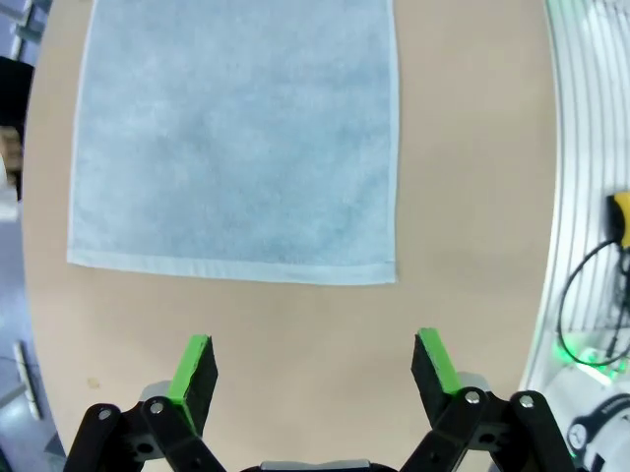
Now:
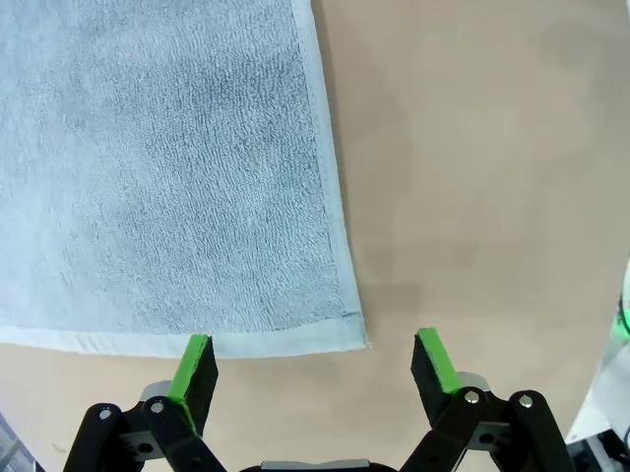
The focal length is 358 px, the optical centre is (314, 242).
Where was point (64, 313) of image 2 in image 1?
[190, 243]
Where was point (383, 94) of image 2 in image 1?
[423, 153]
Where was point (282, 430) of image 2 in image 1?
[326, 349]
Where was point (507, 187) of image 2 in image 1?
[476, 206]
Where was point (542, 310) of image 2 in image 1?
[494, 281]
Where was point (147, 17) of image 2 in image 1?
[315, 83]
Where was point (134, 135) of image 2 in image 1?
[294, 142]
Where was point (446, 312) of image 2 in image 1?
[439, 271]
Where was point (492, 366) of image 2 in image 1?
[464, 315]
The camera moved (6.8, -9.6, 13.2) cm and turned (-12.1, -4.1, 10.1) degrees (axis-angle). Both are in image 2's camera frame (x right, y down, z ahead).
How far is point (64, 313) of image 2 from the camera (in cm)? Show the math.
In image 1: (190, 243)
Lens distortion: too large to triangulate
Estimated depth ≈ 19.4 cm
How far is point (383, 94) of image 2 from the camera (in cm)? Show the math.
In image 1: (423, 153)
Lens distortion: too large to triangulate
Estimated depth ≈ 13.6 cm
